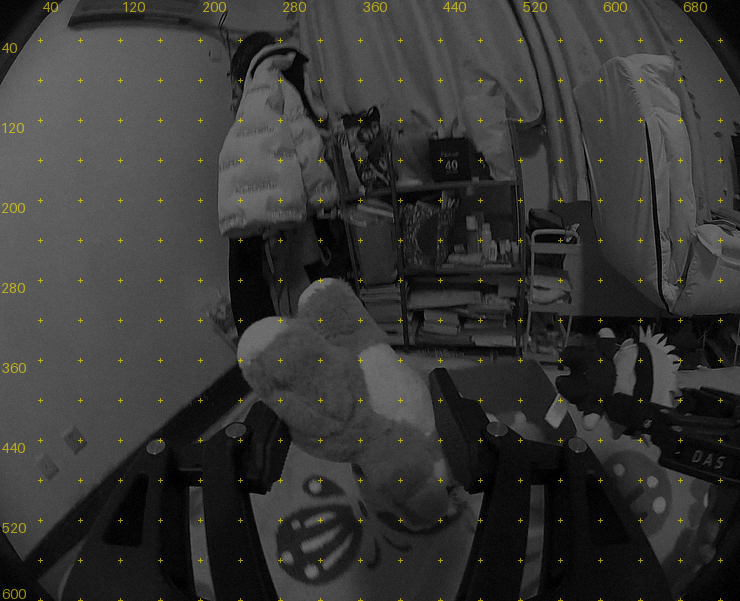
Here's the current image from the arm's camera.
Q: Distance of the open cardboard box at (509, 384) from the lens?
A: 0.346 m
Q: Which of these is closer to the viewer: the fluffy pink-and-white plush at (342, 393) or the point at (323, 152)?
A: the fluffy pink-and-white plush at (342, 393)
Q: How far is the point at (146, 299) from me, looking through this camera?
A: 0.878 m
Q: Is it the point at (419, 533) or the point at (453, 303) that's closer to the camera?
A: the point at (419, 533)
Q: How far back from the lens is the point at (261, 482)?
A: 0.060 m
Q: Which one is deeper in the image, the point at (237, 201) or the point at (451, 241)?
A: the point at (451, 241)
